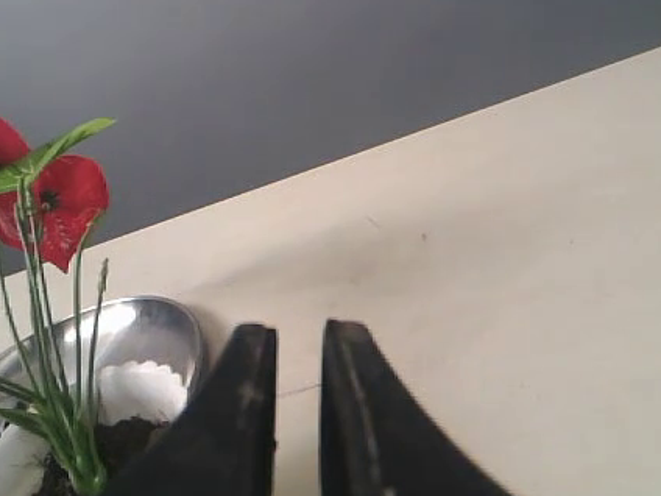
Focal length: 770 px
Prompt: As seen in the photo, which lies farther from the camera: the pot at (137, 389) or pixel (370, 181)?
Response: Looks like pixel (370, 181).

